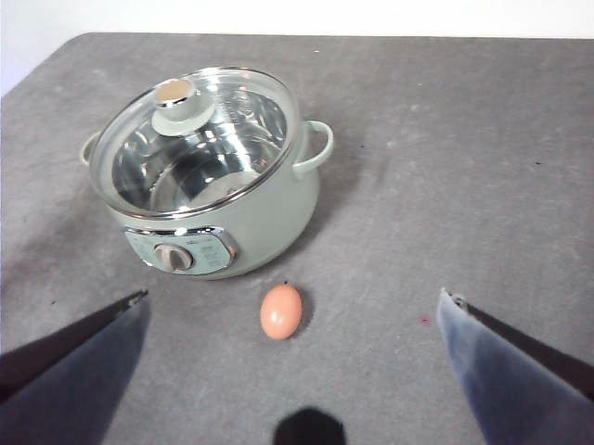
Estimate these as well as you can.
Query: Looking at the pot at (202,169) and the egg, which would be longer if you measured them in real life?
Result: the pot
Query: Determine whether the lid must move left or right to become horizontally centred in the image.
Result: right
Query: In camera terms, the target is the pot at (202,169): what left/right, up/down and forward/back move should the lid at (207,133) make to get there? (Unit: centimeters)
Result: left 1.4 cm, then down 3.9 cm, then forward 3.2 cm
